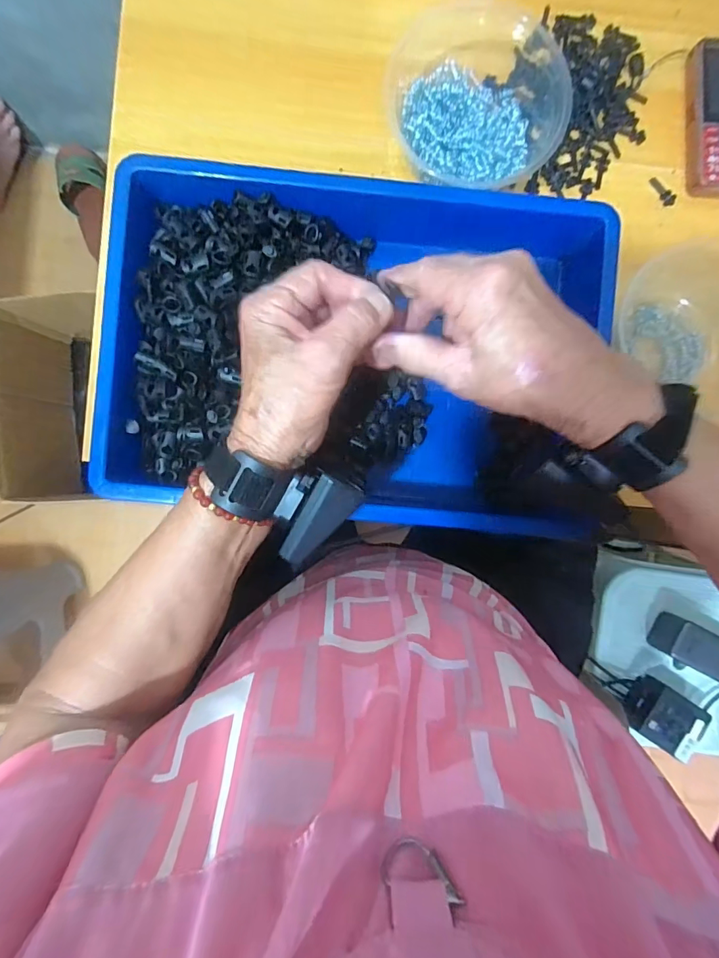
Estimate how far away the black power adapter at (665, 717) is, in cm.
59.8
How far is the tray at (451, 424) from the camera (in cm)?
35.0
